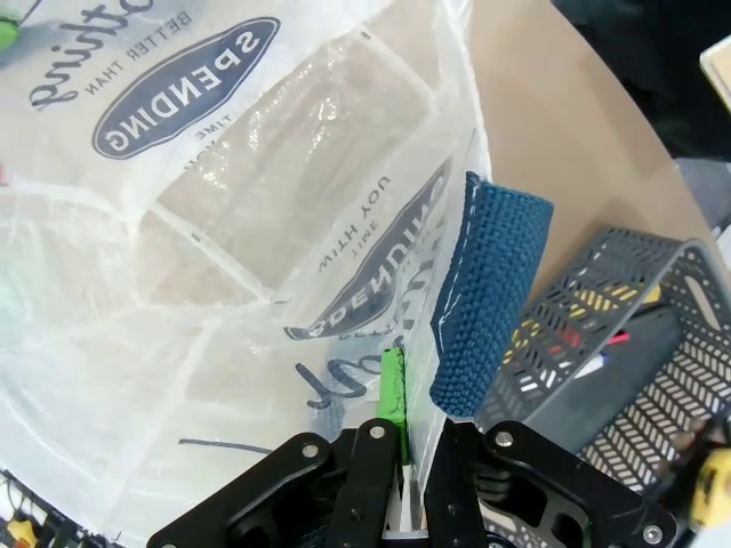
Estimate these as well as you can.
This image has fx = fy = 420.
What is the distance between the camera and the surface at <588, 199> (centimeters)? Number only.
33.8
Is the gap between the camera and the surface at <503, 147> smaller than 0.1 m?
No.
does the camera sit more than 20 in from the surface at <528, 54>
No.
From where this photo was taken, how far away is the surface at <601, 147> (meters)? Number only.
0.327
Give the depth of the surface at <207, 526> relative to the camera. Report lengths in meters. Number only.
0.070
